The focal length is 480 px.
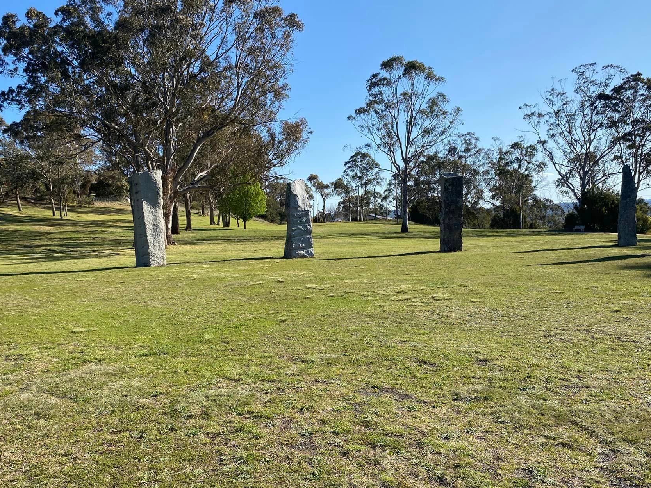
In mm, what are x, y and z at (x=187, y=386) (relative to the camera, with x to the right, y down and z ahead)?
(-1032, 1067, 3498)

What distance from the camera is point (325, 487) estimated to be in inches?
86.1

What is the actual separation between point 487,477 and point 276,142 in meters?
25.6

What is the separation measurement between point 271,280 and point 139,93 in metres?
14.4

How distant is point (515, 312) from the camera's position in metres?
5.78

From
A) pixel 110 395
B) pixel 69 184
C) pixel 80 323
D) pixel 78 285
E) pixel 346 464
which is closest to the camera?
pixel 346 464

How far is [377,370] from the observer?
12.4ft

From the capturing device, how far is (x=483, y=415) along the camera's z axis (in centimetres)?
288

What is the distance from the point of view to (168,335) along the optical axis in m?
5.04

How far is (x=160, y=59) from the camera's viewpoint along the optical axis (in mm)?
19386

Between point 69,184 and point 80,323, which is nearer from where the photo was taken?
point 80,323

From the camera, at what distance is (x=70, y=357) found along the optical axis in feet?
14.2

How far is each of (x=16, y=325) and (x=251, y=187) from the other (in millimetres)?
35596

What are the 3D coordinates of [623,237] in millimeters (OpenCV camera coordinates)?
(9312, -171, 15278)

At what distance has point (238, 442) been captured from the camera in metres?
2.62

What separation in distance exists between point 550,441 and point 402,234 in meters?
29.1

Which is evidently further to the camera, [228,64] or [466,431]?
[228,64]

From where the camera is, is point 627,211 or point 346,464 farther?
point 627,211

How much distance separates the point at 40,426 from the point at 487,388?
2.93 m

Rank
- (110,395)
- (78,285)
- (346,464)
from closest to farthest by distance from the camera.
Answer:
(346,464)
(110,395)
(78,285)

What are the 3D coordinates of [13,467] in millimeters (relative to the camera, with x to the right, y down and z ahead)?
(-1614, 1160, 2375)

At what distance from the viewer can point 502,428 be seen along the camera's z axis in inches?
107

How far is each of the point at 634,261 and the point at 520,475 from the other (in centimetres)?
1041
